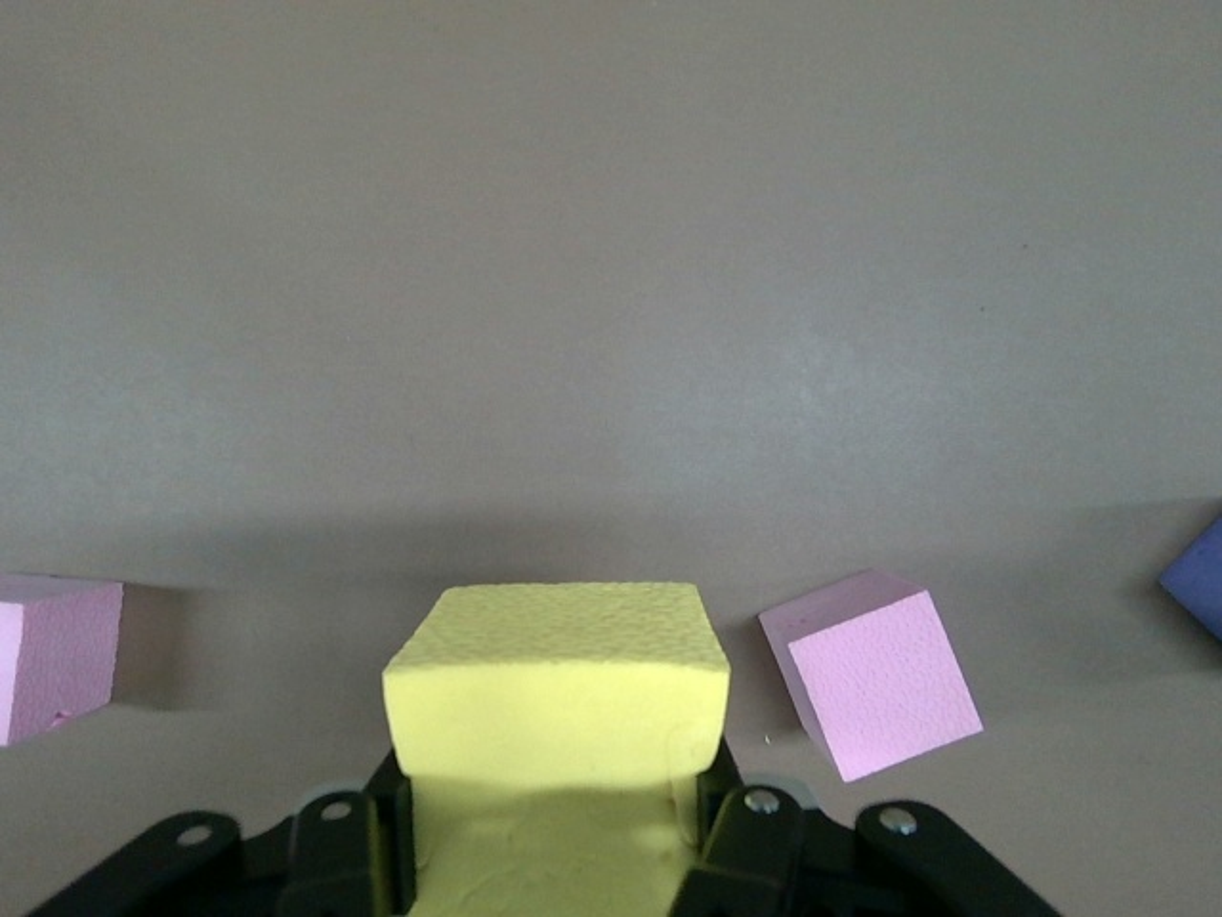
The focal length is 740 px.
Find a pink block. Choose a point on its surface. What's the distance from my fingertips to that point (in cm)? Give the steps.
Where the fingertips would meet: at (566, 730), depth ≈ 16.4 cm
Pink block: at (863, 650), depth ≈ 29.2 cm
Ahead = object depth - fingertip depth = 29.2 - 16.4 = 12.8 cm
Right of the fingertips ≈ 10.9 cm
Down from the fingertips ≈ 1.5 cm
Total distance = √(ahead² + right² + down²) = √(12.8² + 10.9² + 1.5²) = 16.9 cm
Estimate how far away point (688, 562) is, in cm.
35.5
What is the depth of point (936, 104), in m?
0.355
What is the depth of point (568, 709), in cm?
12.2
